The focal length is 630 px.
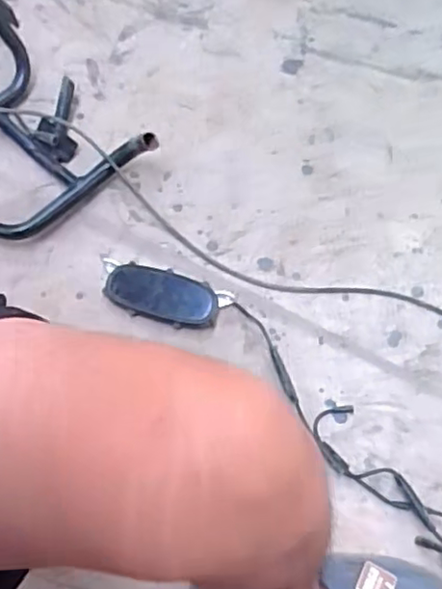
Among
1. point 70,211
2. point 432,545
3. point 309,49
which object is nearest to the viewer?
point 432,545

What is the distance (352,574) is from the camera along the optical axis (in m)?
0.574

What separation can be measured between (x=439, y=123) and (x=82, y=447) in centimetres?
71.7

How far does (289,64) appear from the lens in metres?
0.829

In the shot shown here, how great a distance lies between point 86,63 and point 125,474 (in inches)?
27.95

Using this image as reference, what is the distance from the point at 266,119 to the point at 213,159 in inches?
3.44

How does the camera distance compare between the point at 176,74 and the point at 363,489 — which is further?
the point at 176,74

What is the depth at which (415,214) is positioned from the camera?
2.500ft

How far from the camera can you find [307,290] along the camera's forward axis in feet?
2.376

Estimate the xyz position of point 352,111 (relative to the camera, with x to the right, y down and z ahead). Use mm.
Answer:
(166, -228, 808)

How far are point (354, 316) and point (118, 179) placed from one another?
32.2cm

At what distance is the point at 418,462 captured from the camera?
65.8cm

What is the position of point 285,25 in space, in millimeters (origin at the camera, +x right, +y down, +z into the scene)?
(84, -344, 839)

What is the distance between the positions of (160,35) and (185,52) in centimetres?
4.1

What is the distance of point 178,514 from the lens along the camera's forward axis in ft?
0.744

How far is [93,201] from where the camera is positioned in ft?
2.477

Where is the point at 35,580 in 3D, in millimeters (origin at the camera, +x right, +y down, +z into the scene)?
(-189, 291, 615)

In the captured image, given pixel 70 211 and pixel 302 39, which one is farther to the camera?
pixel 302 39

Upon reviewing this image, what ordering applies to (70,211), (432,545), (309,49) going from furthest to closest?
(309,49) > (70,211) > (432,545)

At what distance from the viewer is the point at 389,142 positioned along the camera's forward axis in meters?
0.799

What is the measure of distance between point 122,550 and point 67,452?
0.141 ft

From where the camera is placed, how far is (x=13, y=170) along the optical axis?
77.8cm
